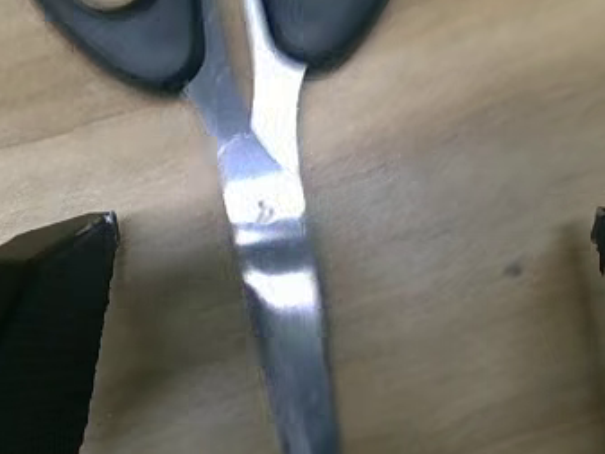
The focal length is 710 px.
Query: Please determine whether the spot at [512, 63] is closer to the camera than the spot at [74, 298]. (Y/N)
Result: N
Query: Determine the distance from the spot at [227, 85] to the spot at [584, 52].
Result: Around 6 centimetres.
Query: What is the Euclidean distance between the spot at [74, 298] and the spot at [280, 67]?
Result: It comes to 5 centimetres.
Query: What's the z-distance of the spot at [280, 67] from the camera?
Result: Somewhere near 11 centimetres.
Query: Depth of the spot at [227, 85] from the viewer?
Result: About 11 centimetres from the camera.
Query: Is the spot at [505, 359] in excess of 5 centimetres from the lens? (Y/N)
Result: Y
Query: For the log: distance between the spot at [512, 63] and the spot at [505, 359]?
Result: Approximately 5 centimetres.
